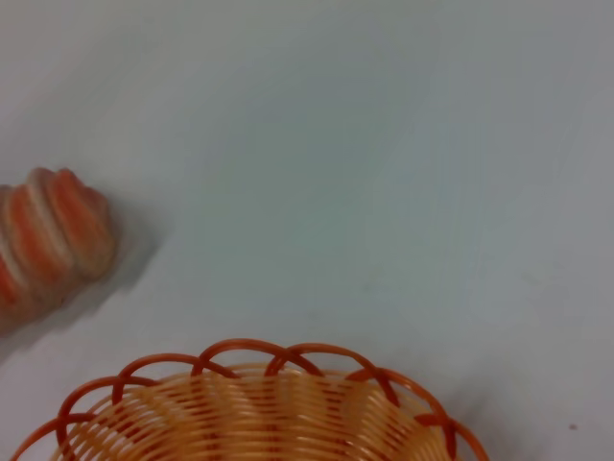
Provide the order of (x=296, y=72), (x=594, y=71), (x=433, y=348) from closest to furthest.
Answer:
1. (x=433, y=348)
2. (x=594, y=71)
3. (x=296, y=72)

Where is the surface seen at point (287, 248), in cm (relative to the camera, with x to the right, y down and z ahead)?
(-1.2, 0.8, 26.6)

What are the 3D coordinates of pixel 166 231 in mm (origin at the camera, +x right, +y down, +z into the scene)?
(-72, 0, 285)

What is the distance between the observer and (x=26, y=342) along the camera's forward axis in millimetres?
277

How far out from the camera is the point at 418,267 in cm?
24.8

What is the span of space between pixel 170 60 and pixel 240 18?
0.047 metres

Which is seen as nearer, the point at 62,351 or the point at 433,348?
the point at 433,348

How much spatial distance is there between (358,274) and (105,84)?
19.4 centimetres

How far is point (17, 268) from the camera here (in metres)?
0.255

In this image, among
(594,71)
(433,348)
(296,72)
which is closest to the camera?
(433,348)

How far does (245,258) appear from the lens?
269 mm

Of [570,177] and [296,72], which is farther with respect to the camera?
[296,72]

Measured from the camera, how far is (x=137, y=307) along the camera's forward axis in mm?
271

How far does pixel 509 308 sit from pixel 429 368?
4.0 centimetres

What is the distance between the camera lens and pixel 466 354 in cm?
22.8

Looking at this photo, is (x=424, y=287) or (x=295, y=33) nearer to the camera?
(x=424, y=287)

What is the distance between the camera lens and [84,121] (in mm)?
329

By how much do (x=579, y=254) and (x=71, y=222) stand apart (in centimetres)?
21.8

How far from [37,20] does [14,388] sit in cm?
23.8

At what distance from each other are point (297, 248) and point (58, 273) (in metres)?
0.107

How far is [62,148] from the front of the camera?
0.325 metres

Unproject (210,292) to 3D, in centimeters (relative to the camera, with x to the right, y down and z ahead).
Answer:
(-4.7, 2.8, 26.6)

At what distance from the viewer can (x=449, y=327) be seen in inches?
9.22
